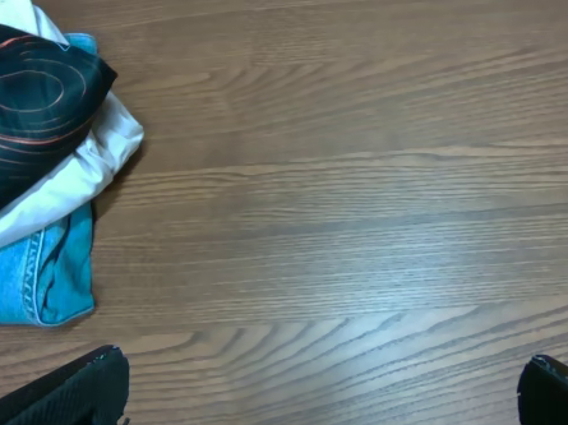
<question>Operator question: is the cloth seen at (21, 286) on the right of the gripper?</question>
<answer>Nope</answer>
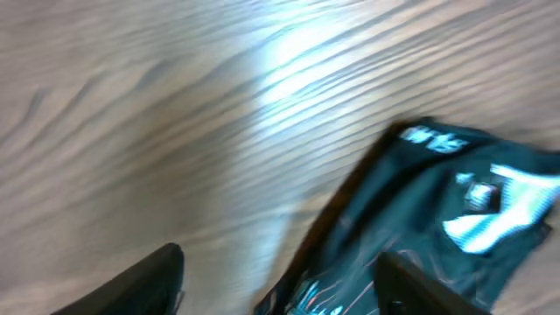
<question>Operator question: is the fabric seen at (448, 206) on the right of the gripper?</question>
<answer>Yep</answer>
